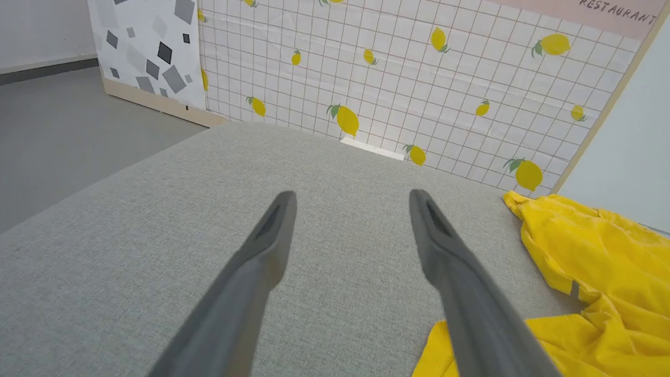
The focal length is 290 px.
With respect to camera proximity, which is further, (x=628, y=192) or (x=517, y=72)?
(x=628, y=192)

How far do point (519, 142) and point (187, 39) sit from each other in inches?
44.89

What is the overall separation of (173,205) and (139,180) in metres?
0.07

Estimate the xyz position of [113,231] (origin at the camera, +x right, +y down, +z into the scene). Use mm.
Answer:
(-194, 37, 251)

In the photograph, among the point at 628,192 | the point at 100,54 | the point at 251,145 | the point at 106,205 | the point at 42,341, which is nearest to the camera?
the point at 42,341

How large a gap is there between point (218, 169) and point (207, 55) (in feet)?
2.81

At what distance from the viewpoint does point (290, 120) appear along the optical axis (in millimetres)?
1027

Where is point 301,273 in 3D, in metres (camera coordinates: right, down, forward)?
(-0.027, 0.068, 0.234)

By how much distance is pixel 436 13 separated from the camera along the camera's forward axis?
2.384 feet

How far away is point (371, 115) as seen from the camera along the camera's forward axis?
92.3 cm

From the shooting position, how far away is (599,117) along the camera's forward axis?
0.72 m

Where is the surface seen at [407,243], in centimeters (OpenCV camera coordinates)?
(6.9, 5.2, 27.5)

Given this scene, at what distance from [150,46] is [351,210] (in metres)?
1.18

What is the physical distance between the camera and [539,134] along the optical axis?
0.79 m

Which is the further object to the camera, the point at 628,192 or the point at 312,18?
the point at 628,192

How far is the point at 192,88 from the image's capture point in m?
1.10

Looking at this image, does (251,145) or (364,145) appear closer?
(251,145)

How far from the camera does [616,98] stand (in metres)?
0.68

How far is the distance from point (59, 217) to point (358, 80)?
2.579 feet

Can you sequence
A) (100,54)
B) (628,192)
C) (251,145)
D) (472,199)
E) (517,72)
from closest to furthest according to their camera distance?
1. (472,199)
2. (251,145)
3. (517,72)
4. (628,192)
5. (100,54)

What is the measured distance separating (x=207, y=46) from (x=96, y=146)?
20.37 inches

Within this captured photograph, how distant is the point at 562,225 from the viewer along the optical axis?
288 mm

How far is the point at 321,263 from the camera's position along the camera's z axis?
0.24 metres
